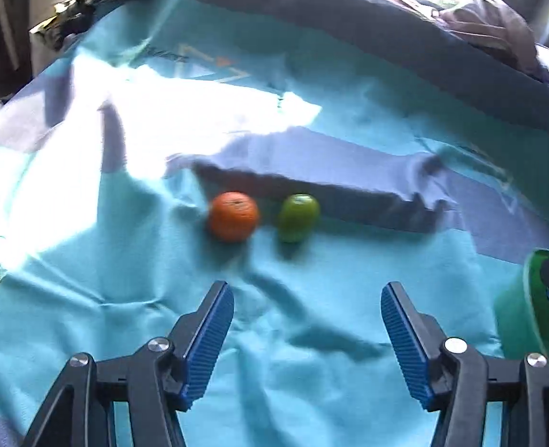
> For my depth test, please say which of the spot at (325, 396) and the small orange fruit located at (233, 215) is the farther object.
the small orange fruit located at (233, 215)
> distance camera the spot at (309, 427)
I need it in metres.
0.144 metres
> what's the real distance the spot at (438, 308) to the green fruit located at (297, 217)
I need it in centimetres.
16.1 centimetres
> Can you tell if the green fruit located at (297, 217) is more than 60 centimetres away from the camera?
no
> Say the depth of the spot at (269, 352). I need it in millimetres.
185 millimetres
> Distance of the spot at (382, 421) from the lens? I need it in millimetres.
169 millimetres
